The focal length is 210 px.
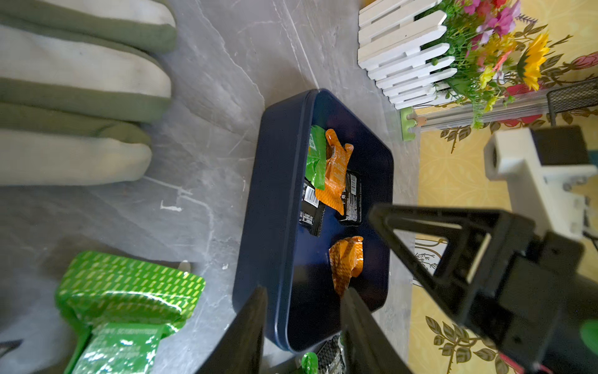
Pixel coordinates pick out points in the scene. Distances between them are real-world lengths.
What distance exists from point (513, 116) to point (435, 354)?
2.062ft

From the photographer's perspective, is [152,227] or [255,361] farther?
[152,227]

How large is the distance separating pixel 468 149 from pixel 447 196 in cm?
14.4

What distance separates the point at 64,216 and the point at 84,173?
2.3 centimetres

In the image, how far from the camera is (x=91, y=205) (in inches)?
4.33

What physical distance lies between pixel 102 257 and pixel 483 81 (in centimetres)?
48.7

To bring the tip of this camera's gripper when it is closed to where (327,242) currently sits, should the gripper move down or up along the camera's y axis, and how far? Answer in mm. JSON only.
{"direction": "down", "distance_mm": 22}

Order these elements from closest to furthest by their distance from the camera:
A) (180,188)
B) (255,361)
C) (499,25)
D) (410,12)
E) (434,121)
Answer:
(255,361)
(180,188)
(499,25)
(410,12)
(434,121)

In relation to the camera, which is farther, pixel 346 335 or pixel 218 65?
pixel 218 65

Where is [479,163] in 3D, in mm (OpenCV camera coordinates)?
(510, -48, 592)

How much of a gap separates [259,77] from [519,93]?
0.702m

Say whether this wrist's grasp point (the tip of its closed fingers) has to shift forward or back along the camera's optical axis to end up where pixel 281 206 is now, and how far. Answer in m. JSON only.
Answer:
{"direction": "forward", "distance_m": 0.058}

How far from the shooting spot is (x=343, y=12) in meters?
0.315

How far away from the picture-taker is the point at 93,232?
11.1 centimetres

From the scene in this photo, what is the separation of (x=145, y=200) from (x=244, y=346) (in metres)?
0.107

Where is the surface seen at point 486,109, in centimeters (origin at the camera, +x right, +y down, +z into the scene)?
(31.8, -11.5, 35.6)

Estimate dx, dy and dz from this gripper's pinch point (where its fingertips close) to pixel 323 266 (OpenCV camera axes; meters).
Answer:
(0.029, 0.048, 0.162)

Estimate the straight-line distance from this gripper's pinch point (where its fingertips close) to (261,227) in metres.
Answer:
0.076

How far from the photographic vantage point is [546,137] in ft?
0.476

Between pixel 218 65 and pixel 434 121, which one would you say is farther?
pixel 434 121

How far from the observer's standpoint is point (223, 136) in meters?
0.166

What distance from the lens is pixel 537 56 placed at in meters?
0.289

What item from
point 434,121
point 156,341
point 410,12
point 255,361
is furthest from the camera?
point 434,121

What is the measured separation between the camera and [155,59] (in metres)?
0.133

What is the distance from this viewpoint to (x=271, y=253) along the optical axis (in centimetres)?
15.0

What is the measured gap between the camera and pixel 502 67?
33.4cm

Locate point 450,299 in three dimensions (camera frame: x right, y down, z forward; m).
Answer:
(0.087, 0.064, 0.121)
